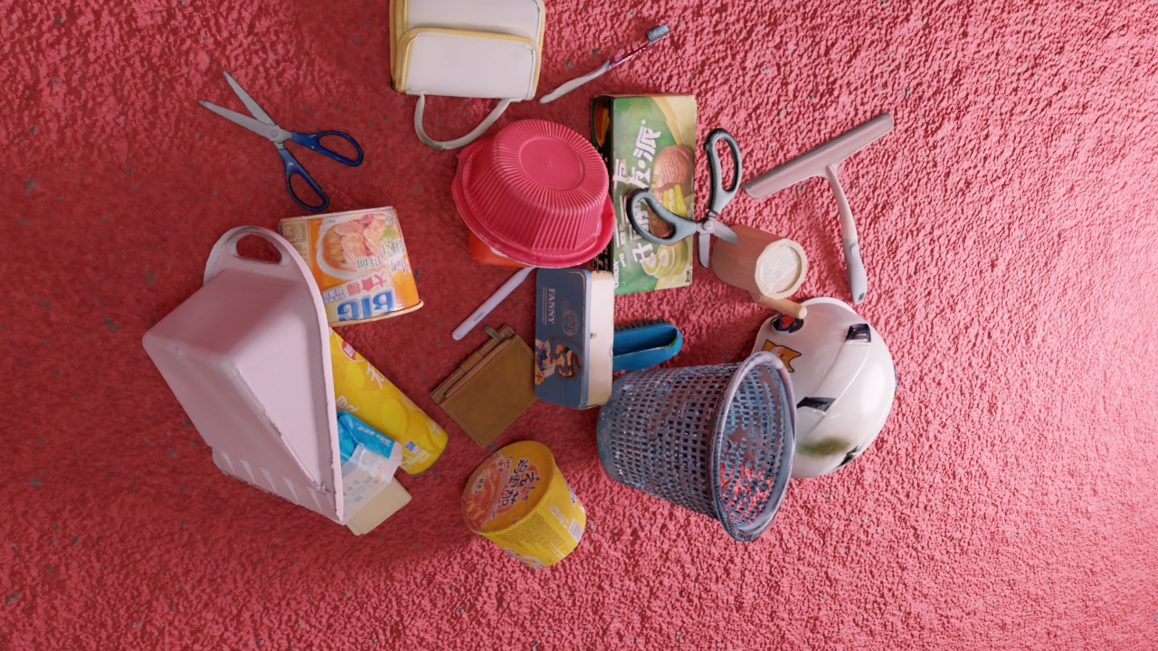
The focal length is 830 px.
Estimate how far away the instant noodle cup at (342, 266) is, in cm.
88.2
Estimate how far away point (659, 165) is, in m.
0.989
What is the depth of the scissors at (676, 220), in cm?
100.3
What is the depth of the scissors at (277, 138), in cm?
88.6
